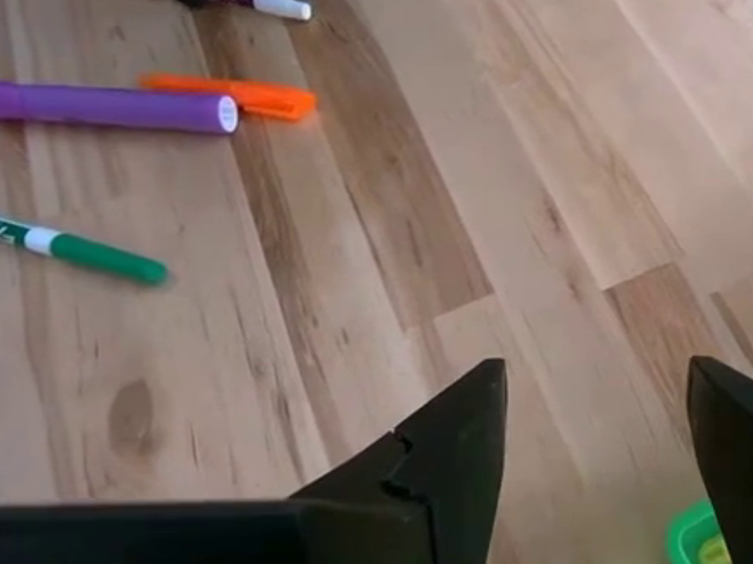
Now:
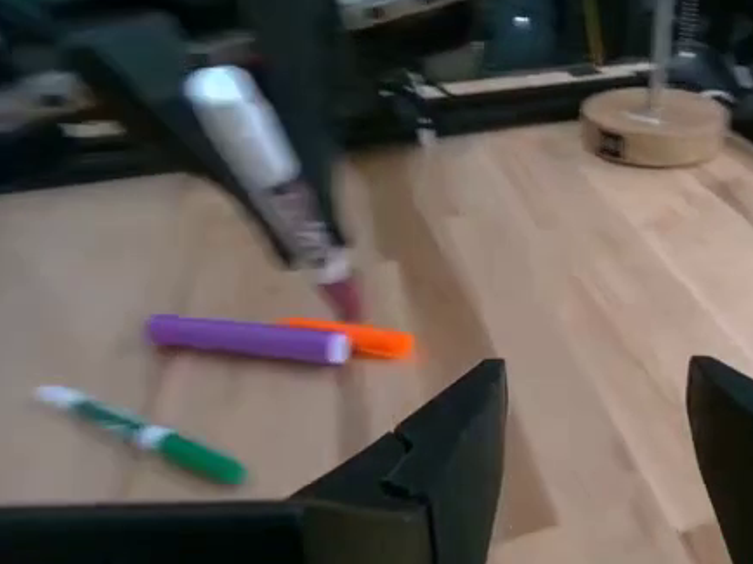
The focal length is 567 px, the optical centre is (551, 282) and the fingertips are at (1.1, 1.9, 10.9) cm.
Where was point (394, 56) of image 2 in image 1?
out of view
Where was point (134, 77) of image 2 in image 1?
out of view
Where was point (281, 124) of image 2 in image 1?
out of view
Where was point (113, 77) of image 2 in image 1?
out of view
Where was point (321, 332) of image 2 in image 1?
[197, 96]
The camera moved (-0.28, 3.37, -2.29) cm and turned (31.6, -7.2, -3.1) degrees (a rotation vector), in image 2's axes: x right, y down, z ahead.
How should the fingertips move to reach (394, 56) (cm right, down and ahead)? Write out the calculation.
Match in image 1: out of view, so can't triangulate
Depth ≈ 22.2 cm
Right of the camera = (x - centre x) * depth / focal length = (394 - 551) * 22.2 / 567 = -6.1 cm
Down from the camera = (y - centre y) * depth / focal length = (56 - 282) * 22.2 / 567 = -8.8 cm
Offset = (right, down, depth) - fingertips = (-6.1, -8.8, 22.2) - (1.1, 1.9, 10.9) = (-7.2, -10.7, 11.3) cm
Is that point where the fingertips would close? no
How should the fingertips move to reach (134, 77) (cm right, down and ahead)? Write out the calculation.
Match in image 1: out of view, so can't triangulate
Depth ≈ 15.2 cm
Right of the camera ≈ -11.4 cm
Down from the camera ≈ -5.6 cm
Offset = (right, down, depth) - fingertips = (-11.4, -5.6, 15.2) - (1.1, 1.9, 10.9) = (-12.5, -7.5, 4.3) cm
Is that point where the fingertips would close? no
